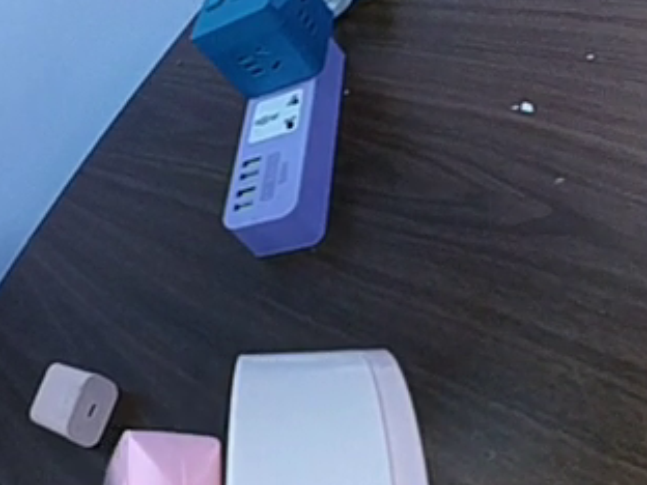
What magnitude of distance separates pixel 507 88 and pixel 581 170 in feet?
0.255

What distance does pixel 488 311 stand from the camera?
0.316 m

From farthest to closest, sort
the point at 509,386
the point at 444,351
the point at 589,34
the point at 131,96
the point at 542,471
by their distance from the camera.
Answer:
1. the point at 131,96
2. the point at 589,34
3. the point at 444,351
4. the point at 509,386
5. the point at 542,471

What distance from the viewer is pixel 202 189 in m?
0.470

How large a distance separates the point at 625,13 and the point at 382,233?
0.191 m

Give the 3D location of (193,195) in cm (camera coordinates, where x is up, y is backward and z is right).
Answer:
(3.2, -47.2, -8.8)

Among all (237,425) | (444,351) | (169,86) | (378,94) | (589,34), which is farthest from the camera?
(169,86)

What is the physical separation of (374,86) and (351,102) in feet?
0.059

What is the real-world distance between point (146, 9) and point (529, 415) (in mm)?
528

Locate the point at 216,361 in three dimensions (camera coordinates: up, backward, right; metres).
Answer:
(-0.066, -0.382, -0.059)

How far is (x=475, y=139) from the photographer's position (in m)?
0.373

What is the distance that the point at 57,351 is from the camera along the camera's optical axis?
462 millimetres

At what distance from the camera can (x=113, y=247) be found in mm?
490

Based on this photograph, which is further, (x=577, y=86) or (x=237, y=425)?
(x=577, y=86)

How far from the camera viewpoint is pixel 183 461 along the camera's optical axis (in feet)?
0.361

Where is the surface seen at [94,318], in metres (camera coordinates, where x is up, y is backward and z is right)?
(-0.051, -0.460, -0.156)

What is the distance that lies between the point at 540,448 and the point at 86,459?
26.8 centimetres

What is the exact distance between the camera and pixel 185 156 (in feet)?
1.648

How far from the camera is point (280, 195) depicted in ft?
1.245

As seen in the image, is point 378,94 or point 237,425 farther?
point 378,94

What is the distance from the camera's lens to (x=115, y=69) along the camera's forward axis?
629 mm

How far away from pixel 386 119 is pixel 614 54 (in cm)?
13.9

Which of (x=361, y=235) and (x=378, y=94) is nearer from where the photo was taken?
(x=361, y=235)
